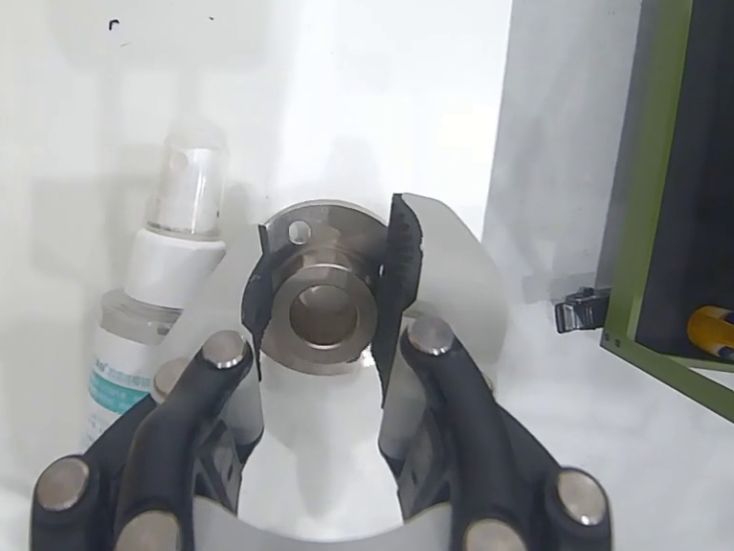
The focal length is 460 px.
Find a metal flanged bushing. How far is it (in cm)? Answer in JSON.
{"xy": [326, 244], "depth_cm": 12.0}
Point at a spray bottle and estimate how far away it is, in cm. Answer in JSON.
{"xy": [178, 248], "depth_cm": 14.5}
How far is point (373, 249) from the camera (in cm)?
12.0
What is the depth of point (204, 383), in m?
0.081
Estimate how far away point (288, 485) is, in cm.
15.8
